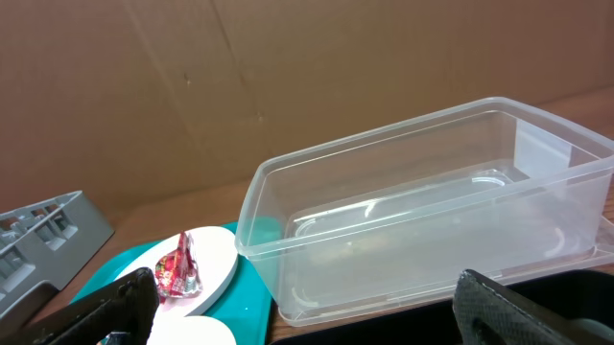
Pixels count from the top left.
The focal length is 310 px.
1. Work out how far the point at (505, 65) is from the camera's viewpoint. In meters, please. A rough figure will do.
0.54 m
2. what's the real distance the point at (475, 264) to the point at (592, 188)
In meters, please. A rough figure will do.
0.11 m
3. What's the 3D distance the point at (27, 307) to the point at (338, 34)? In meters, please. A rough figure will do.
0.64 m
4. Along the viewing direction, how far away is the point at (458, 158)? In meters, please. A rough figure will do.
0.42 m
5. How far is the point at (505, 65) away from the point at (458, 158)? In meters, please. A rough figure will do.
0.26 m
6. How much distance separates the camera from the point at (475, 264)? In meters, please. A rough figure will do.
0.28 m
